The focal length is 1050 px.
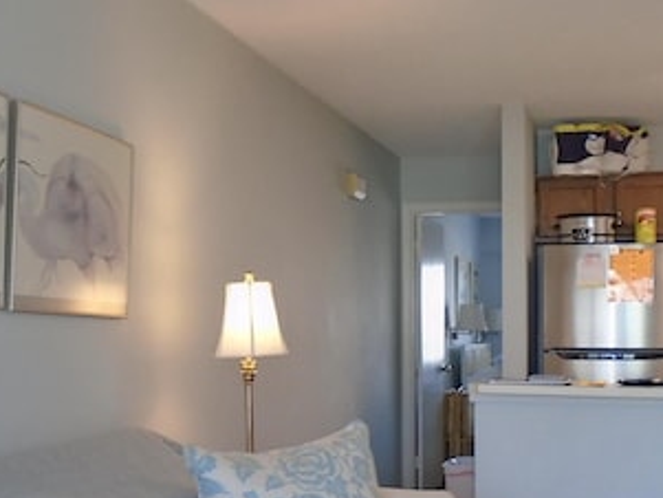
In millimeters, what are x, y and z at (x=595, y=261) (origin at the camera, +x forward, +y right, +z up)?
(5669, 1428, -68)

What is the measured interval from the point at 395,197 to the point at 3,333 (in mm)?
4606

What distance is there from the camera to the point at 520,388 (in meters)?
3.91

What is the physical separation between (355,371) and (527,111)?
169 centimetres

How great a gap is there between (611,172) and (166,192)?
3.06 meters

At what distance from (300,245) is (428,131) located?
60.0 inches

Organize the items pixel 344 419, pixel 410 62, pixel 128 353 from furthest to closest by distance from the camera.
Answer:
pixel 344 419, pixel 410 62, pixel 128 353

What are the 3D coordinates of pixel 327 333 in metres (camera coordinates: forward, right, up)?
(5.35, -0.02, -0.43)

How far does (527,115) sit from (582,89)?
53cm

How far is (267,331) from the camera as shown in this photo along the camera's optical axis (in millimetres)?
3405

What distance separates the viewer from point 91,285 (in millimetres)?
3003

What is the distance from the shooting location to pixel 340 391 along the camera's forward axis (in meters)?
5.53

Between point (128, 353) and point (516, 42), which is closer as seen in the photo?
point (128, 353)

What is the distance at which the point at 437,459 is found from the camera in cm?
731

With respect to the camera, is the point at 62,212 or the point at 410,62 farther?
the point at 410,62

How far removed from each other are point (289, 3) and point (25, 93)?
1.31 metres

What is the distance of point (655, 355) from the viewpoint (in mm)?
5548

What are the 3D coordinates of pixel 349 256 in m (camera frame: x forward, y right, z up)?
(5.81, 0.10, -0.05)

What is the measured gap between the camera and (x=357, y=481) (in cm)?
265

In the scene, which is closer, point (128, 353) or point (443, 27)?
point (128, 353)

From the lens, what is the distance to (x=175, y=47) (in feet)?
12.0

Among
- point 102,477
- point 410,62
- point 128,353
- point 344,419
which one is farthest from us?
point 344,419

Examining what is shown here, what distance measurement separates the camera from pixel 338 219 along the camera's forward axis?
562 cm
